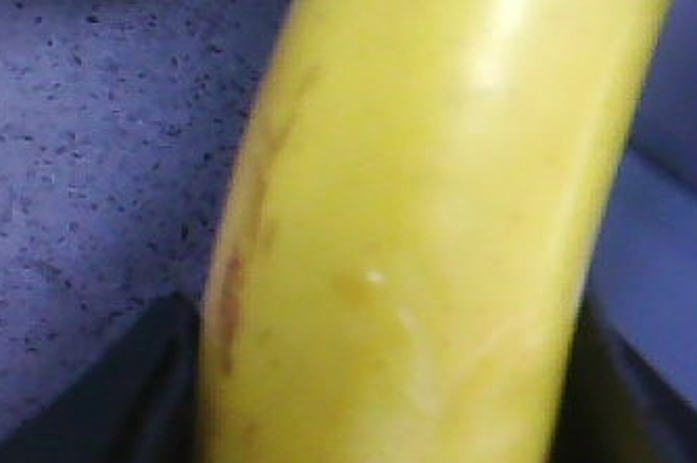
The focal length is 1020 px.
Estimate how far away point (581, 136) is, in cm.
10.0
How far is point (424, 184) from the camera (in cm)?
9.5
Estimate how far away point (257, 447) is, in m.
0.097
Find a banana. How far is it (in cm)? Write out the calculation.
Pixel: (445, 105)
Opposite edges: (243, 144), (593, 232)
Span in the image = √((593 - 243)² + (232 - 144)²) = 361 px
True span ≈ 3.7 cm
Depth = focal length · true span / span in the image = 1020 · 3.7 / 361 = 10.5 cm
